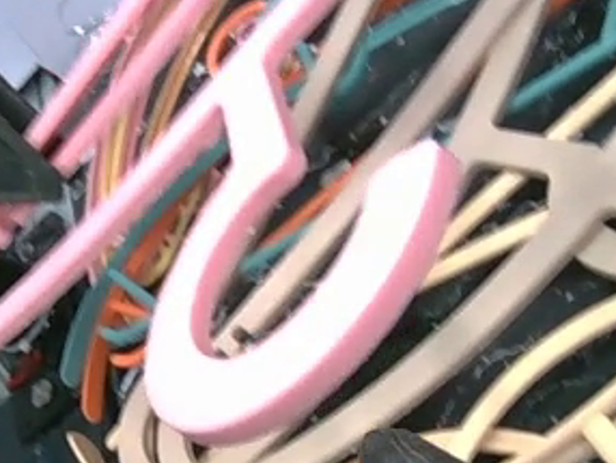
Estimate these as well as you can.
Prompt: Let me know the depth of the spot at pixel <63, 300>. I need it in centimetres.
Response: 57.9 centimetres.

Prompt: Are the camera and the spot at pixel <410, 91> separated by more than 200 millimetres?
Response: Yes.

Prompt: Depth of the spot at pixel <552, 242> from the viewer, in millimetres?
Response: 347 millimetres.

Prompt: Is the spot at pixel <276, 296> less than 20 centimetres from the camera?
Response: No.

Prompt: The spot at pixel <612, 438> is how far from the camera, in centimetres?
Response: 30.0 centimetres.

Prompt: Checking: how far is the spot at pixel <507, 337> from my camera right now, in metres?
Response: 0.371 metres.

